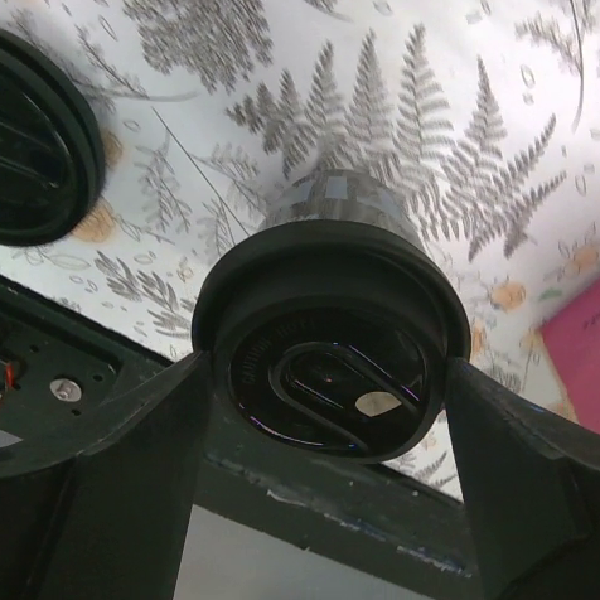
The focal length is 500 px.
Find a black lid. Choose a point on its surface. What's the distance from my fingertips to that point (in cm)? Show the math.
Where the fingertips would meet: at (327, 366), depth ~ 14.9 cm
Black lid: at (20, 148), depth ~ 20.7 cm
Ahead = object depth - fingertip depth = 20.7 - 14.9 = 5.8 cm
Right of the fingertips ~ -13.1 cm
Down from the fingertips ~ -8.5 cm
Distance = sqrt(ahead**2 + right**2 + down**2) = sqrt(5.8**2 + (-13.1)**2 + (-8.5)**2) = 16.7 cm
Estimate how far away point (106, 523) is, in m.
0.08
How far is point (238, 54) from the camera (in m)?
0.20
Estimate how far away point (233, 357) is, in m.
0.15
